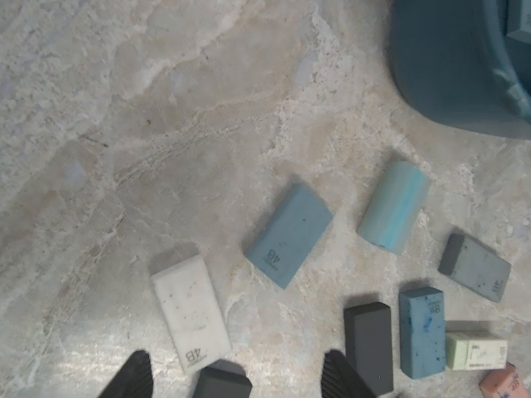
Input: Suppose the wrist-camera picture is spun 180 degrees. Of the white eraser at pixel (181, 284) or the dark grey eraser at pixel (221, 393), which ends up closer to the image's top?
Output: the dark grey eraser
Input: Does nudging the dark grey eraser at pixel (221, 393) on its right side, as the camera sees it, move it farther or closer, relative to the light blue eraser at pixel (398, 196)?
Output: farther
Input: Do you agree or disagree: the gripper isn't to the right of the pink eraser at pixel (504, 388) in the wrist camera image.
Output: agree
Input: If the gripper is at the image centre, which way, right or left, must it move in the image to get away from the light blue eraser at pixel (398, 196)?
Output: left
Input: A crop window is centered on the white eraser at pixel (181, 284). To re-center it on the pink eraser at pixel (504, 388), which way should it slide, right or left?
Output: right
